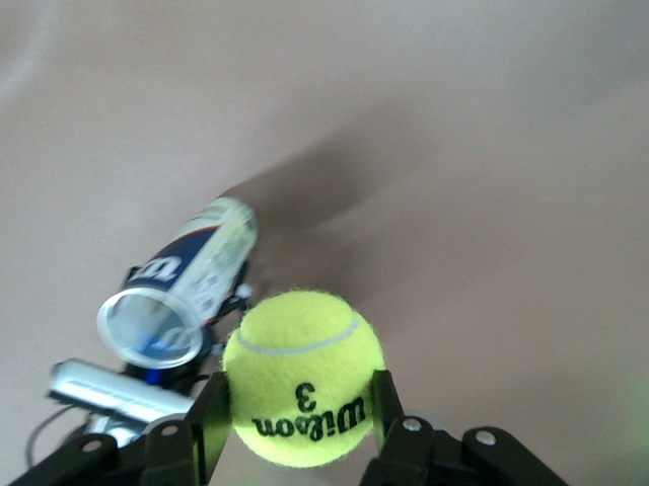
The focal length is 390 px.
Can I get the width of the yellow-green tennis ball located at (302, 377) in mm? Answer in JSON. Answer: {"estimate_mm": 60}
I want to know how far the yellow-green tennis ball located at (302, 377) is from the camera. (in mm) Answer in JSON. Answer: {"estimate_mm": 136}
